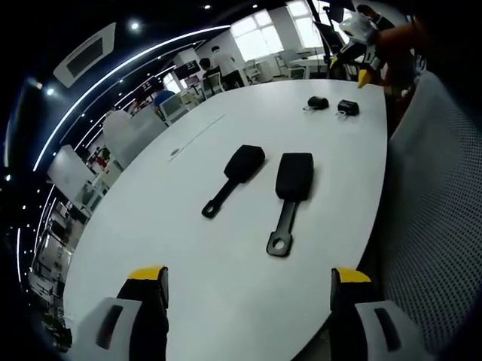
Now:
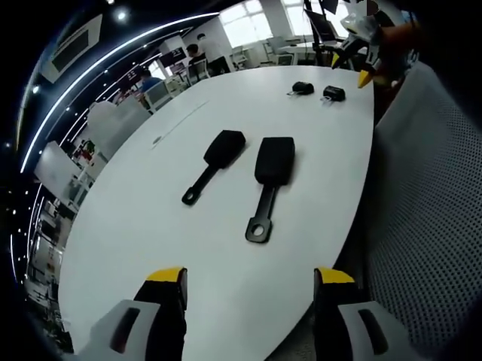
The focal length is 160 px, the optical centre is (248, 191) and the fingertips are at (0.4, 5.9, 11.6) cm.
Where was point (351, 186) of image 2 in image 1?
[367, 201]
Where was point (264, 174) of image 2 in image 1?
[285, 190]
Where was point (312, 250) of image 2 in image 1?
[331, 264]
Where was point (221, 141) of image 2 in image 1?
[240, 156]
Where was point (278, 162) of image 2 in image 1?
[298, 178]
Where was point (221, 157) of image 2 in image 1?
[241, 172]
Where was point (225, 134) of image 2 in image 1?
[245, 149]
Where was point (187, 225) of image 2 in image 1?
[206, 237]
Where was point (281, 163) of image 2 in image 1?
[301, 179]
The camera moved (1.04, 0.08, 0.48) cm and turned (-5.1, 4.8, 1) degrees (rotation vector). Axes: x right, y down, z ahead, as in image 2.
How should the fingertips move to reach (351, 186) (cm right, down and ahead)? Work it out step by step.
Same point in image 1: (367, 201)
Lens distortion: too large to triangulate
Estimated depth ≈ 18.3 cm
Right of the camera ≈ 13.8 cm
Down from the camera ≈ -0.7 cm
From the fingertips = (right, down, depth) − fingertips = (13.8, -0.7, 18.3) − (0.4, 5.9, 11.6) = (13.4, -6.6, 6.7) cm
Between the fingers? no
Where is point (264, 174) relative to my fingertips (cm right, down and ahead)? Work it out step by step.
Same point in image 1: (285, 190)
Lens distortion: small
Corrected for the turn = (285, 190) rotated by (5.1, -4.8, -1) degrees = (271, 175)
Shift in x = 271 − 264 = 7 px, too small to triangulate
Estimated depth ≈ 21.1 cm
Right of the camera = (x − centre x) × depth / focal length = (264 − 248) × 21.1 / 160 = 2.1 cm
Down from the camera = (y − centre y) × depth / focal length = (174 − 191) × 21.1 / 160 = -2.2 cm
From the fingertips = (right, down, depth) − fingertips = (2.1, -2.2, 21.1) − (0.4, 5.9, 11.6) = (1.7, -8.1, 9.5) cm
Between the fingers? no
